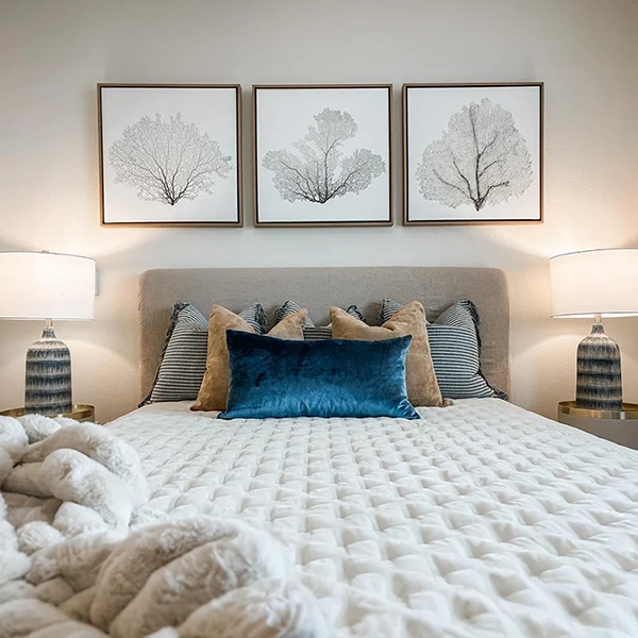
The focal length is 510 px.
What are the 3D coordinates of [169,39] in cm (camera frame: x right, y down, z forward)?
(-76, -141, 257)

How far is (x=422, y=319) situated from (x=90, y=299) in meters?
1.49

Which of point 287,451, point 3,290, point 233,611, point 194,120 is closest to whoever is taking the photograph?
point 233,611

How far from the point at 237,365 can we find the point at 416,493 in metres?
0.99

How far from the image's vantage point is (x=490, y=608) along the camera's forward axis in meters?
0.53

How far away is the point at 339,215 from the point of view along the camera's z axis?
2586 millimetres

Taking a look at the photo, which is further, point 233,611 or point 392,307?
point 392,307

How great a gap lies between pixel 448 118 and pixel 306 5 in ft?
3.00

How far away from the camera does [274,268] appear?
254 centimetres

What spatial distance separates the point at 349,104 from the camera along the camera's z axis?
8.44ft

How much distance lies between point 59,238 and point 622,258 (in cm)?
265

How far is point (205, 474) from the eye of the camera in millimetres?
1046

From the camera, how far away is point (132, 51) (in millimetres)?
2570

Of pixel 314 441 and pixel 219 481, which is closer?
pixel 219 481

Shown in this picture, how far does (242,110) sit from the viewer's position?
2600mm

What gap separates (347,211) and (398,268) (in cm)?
40

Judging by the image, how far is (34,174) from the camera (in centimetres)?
256

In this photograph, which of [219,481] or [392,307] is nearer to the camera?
[219,481]

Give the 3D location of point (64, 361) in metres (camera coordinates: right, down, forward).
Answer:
(-1.12, 0.18, 2.23)

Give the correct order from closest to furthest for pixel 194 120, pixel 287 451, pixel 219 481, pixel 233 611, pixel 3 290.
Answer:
pixel 233 611 < pixel 219 481 < pixel 287 451 < pixel 3 290 < pixel 194 120

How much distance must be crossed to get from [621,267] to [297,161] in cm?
157

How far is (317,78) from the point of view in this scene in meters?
2.59

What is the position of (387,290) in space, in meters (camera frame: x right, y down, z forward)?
(0.33, -0.14, 2.48)
